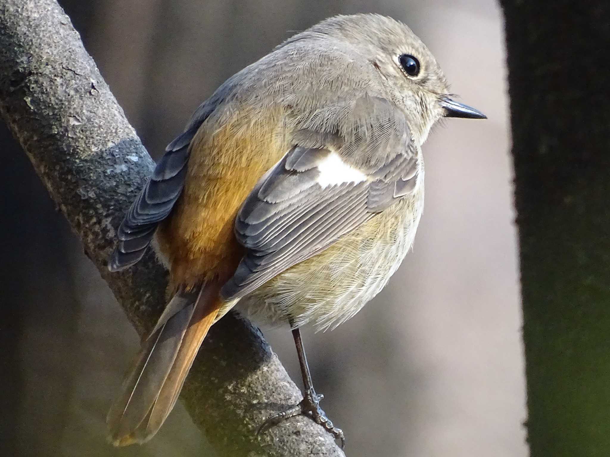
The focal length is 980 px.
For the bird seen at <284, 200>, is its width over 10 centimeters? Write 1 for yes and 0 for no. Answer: 0
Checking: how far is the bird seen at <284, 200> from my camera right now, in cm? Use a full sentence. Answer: Along the camera's viewing axis, the bird seen at <284, 200> is 21.7 centimeters out.
